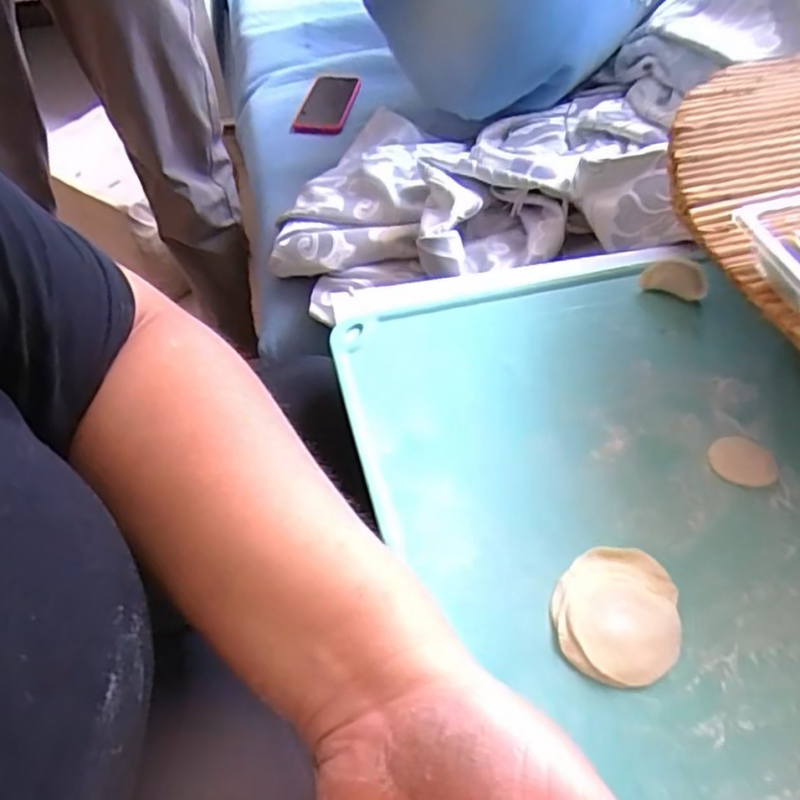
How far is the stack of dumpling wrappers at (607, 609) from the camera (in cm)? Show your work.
Opposite edges: (618, 547), (618, 687)
Real size ≈ 8.0 cm
Size in pixels = 687 - 547 = 140 px
Focal length ≈ 670 px
Depth = focal length · real size / size in pixels = 670 · 8.0 / 140 = 38.3 cm
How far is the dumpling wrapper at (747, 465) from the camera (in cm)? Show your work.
Opposite edges: (707, 451), (778, 472)
Real size ≈ 5.0 cm
Size in pixels = √((778 - 707)² + (472 - 451)²) = 74 px
Depth = focal length · real size / size in pixels = 670 · 5.0 / 74 = 45.3 cm
